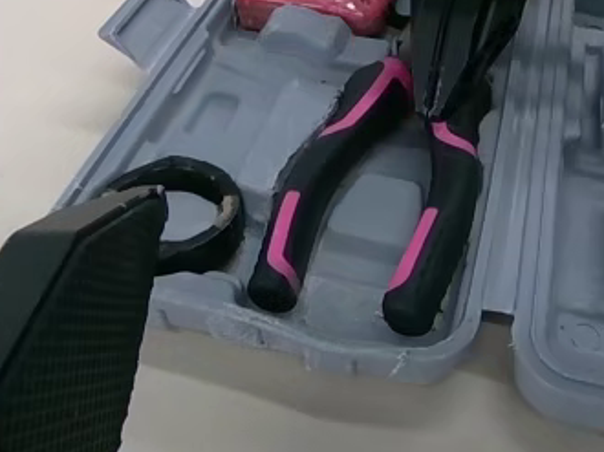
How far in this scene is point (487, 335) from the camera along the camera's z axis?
0.19m

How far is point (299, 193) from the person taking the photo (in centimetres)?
20.2

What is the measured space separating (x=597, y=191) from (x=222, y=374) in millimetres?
119

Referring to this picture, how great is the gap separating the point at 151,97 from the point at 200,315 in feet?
0.28

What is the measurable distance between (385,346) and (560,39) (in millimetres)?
137

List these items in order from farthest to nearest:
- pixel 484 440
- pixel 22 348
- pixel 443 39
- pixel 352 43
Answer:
pixel 352 43
pixel 443 39
pixel 484 440
pixel 22 348

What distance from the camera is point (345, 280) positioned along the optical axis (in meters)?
0.20

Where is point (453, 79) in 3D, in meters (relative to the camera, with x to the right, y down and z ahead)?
(0.044, -0.043, 0.207)

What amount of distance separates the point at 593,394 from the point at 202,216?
11.4cm

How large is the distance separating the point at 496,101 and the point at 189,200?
101mm

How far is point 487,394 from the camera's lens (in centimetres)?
18.0

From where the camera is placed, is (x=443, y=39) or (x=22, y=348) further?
(x=443, y=39)

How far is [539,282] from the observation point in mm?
179

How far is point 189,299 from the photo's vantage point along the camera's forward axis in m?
0.18

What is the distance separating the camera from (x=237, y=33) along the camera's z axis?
0.28 meters

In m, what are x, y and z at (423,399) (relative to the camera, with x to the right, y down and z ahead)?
(0.030, 0.042, 0.180)

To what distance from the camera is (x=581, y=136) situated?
0.715 feet

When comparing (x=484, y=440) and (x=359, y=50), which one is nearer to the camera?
(x=484, y=440)

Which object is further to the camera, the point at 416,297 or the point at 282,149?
the point at 282,149

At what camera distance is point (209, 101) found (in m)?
0.25

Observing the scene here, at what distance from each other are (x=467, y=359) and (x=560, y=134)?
0.08m

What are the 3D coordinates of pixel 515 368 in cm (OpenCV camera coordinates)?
(5.1, 3.4, 17.2)

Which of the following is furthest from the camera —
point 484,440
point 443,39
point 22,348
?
point 443,39
